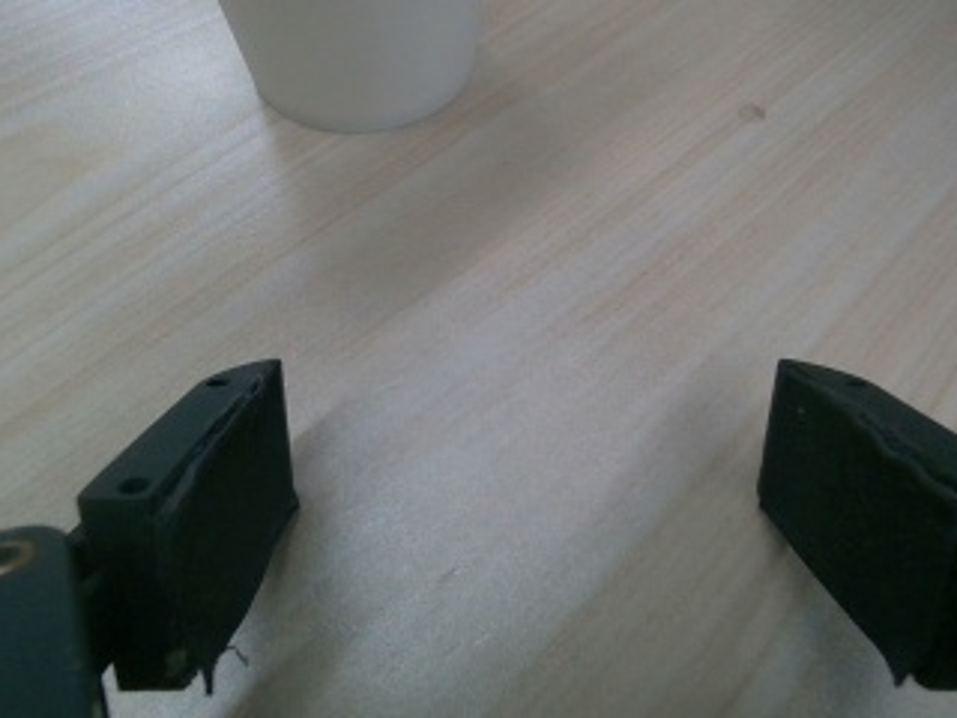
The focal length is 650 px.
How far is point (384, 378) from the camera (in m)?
0.118
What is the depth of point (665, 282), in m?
0.128
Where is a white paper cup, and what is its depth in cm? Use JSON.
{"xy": [354, 58], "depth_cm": 12.8}
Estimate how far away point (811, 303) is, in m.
0.125
